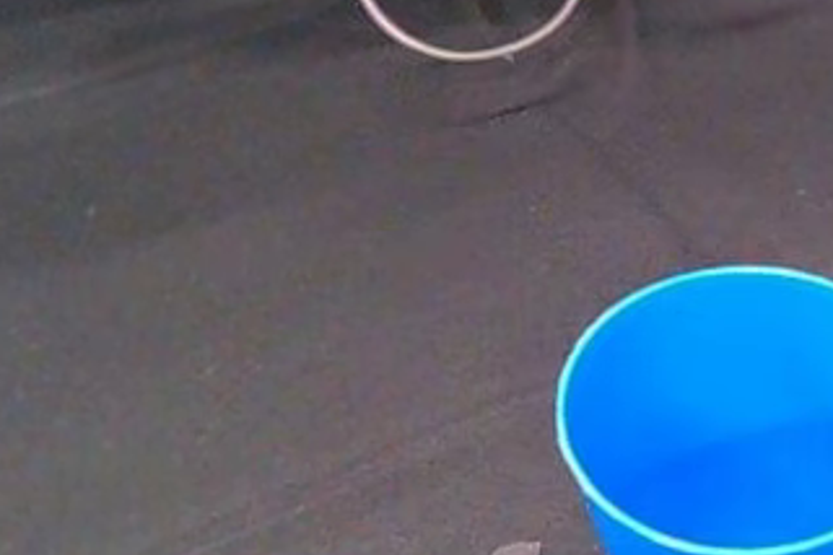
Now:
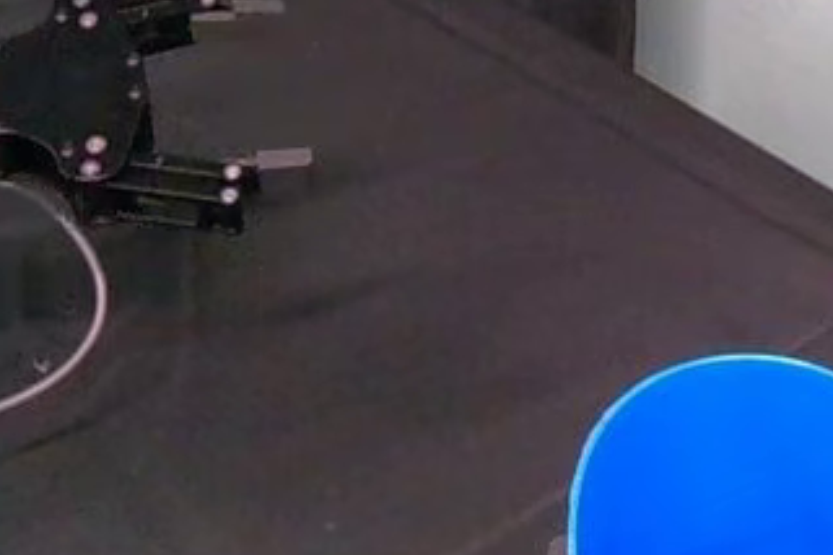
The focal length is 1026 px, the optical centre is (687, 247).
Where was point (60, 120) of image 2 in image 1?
out of view
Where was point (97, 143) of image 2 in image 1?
out of view
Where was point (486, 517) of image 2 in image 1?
out of view
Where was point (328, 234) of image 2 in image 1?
out of view
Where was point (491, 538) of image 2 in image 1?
out of view
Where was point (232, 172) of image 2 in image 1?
out of view
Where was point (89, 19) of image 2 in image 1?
out of view
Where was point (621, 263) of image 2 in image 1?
out of view
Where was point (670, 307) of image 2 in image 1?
out of view
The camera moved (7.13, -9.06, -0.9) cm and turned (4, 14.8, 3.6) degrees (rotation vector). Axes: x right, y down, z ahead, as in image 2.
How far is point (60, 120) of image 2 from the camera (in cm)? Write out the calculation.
Match in image 1: out of view, so can't triangulate
Depth by eye ≈ 33.4 cm
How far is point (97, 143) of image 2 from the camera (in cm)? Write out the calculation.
Match in image 1: out of view, so can't triangulate
Depth by eye ≈ 33.3 cm
